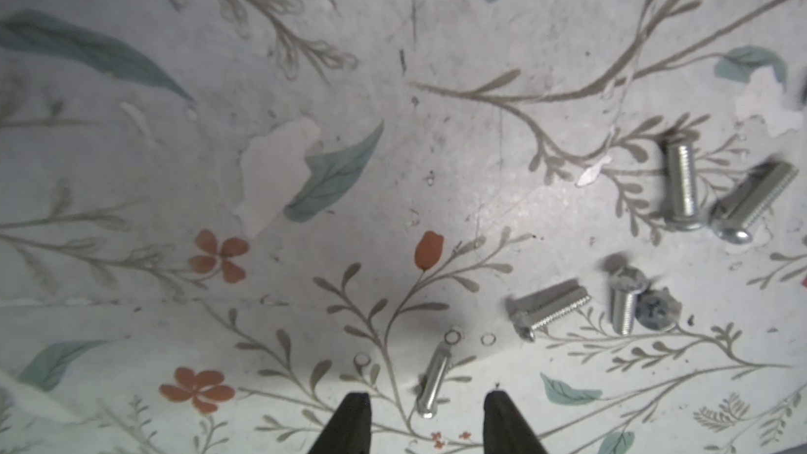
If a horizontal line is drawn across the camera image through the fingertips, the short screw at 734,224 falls above it.
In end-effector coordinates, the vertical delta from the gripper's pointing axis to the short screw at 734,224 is 5 centimetres up.
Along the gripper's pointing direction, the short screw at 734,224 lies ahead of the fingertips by 2 centimetres.
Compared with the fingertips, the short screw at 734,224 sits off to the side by 8 centimetres right.
